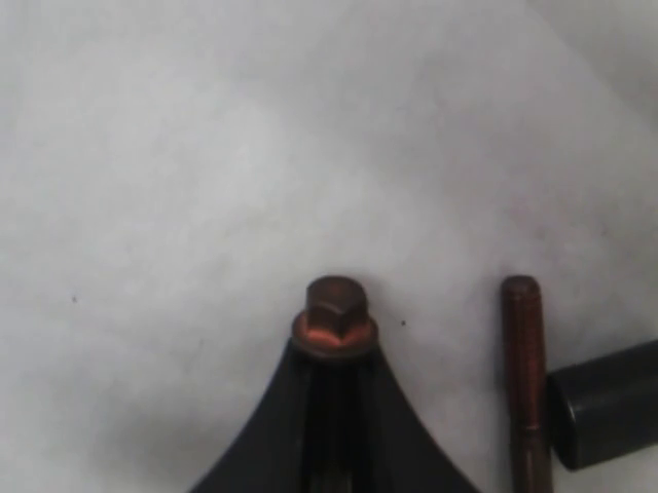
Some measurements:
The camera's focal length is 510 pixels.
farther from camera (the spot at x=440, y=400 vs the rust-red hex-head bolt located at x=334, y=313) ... the spot at x=440, y=400
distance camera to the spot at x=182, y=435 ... 12.7 cm
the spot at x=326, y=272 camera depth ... 11.7 cm
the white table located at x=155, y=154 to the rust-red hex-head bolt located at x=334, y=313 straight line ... 5.2 cm
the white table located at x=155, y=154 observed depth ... 11.0 cm
